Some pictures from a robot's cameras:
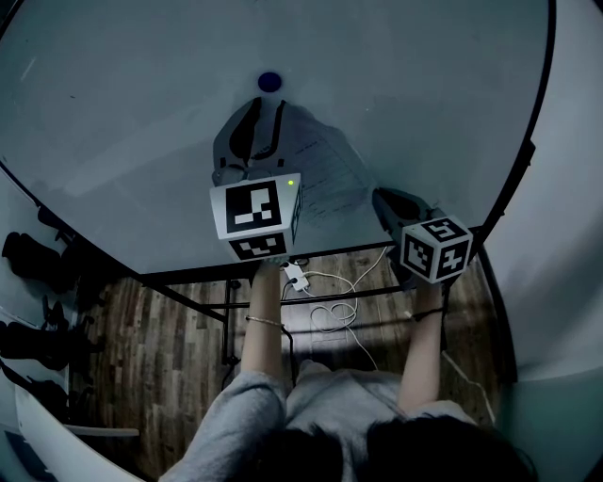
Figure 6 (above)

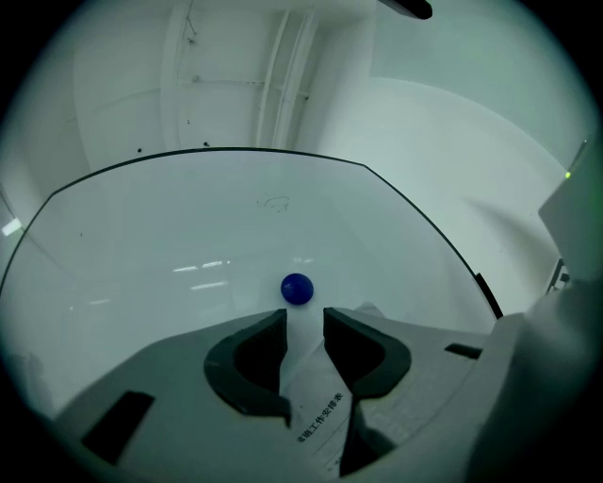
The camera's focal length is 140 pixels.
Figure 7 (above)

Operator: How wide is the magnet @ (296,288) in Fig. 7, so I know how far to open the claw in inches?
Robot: 1.1 inches
